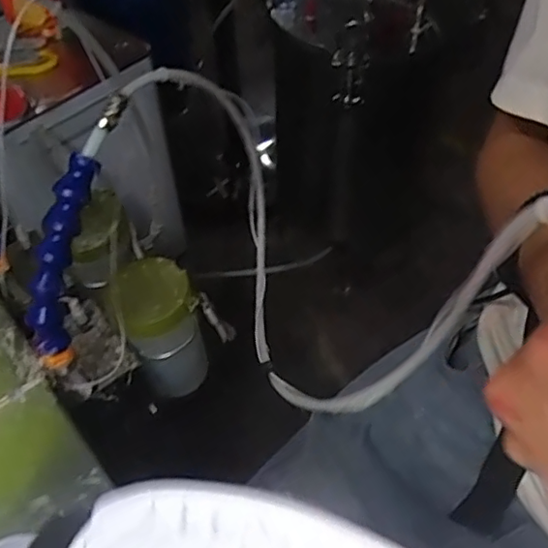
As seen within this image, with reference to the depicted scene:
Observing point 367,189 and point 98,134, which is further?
point 367,189

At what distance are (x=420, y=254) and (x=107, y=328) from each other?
0.965 metres

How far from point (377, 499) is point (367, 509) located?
1.1 cm

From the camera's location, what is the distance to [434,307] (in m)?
1.268

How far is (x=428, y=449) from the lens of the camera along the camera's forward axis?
0.457 m

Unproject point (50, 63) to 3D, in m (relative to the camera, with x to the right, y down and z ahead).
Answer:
(-0.264, -0.249, 0.687)

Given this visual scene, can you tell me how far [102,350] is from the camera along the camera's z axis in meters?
0.486

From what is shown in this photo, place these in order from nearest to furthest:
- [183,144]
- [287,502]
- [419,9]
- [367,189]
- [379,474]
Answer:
[287,502]
[379,474]
[419,9]
[367,189]
[183,144]

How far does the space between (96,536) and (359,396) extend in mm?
190

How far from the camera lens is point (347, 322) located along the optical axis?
4.176 feet

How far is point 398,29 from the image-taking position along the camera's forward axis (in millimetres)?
967

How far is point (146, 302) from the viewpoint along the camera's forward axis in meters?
0.480

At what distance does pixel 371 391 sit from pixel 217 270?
91.5 cm

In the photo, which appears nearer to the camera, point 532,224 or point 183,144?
point 532,224

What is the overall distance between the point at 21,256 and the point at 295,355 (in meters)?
0.774

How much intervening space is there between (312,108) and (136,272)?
0.654m

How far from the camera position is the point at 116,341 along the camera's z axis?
487 millimetres

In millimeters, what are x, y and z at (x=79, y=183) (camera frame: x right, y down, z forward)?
(-125, -58, 373)

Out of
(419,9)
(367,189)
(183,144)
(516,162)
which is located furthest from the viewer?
(183,144)

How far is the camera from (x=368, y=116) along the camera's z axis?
3.342 feet

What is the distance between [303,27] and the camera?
930mm

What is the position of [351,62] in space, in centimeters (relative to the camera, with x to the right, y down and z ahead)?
(11.5, -31.1, 85.6)

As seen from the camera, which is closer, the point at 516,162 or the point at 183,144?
the point at 516,162
